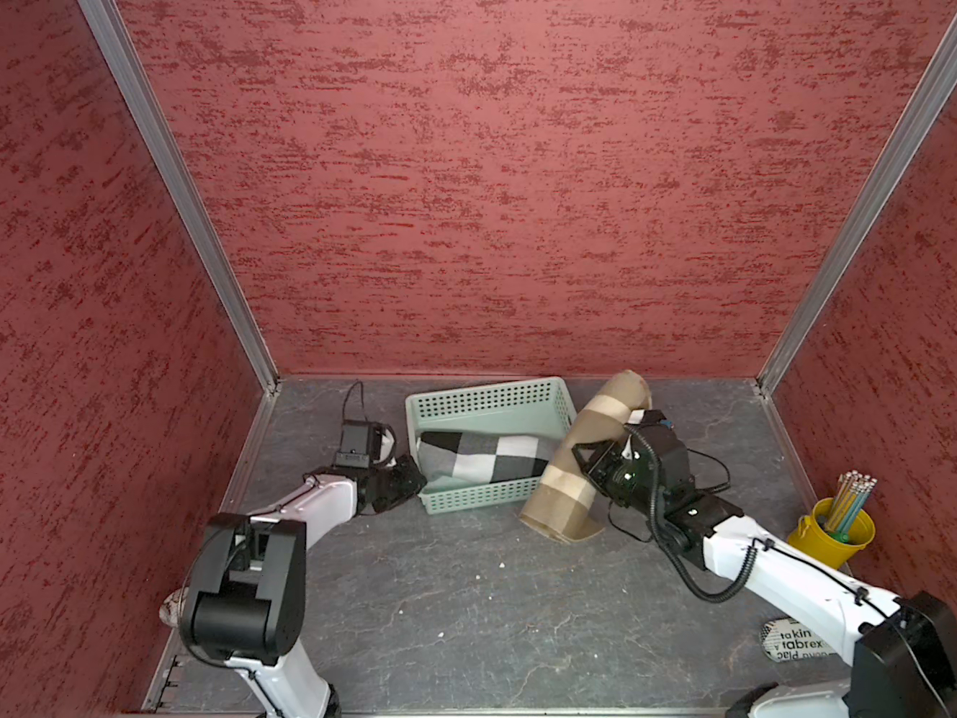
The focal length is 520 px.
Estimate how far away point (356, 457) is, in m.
0.770
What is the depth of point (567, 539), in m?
0.777
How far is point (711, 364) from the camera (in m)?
1.244
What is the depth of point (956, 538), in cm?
76.3
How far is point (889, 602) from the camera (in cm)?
46.0
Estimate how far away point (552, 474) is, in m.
0.811
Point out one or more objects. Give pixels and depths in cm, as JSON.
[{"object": "brown beige plaid scarf", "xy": [562, 505], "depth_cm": 78.3}, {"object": "black white checkered scarf", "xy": [447, 459], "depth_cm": 101.0}, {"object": "yellow pencil cup", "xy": [809, 535], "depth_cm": 89.1}, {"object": "bundle of coloured pencils", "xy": [855, 487], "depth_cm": 84.4}]
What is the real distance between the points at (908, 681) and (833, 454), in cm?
72.6
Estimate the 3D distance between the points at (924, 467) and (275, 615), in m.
0.949
